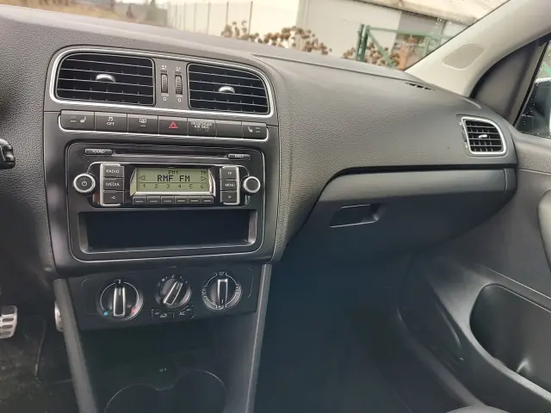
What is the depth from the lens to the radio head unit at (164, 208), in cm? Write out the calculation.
Opposite edges: (66, 200), (264, 200)
Actual size parallel to the image plane: about 24.3 cm
Size in the image = 264 - 66 = 198 px
Focal length: about 370 px
Depth = focal length * actual size / size in the image = 370 * 24.3 / 198 = 45.4 cm
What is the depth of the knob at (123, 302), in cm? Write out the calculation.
Opposite edges: (98, 299), (143, 299)
Actual size parallel to the image plane: about 5.3 cm
Size in the image = 143 - 98 = 45 px
Depth = focal length * actual size / size in the image = 370 * 5.3 / 45 = 43.6 cm
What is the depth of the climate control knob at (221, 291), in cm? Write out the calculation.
Opposite edges: (201, 292), (241, 291)
Actual size parallel to the image plane: about 5.2 cm
Size in the image = sqrt((241 - 201)^2 + (292 - 291)^2) = 40 px
Depth = focal length * actual size / size in the image = 370 * 5.2 / 40 = 48.1 cm
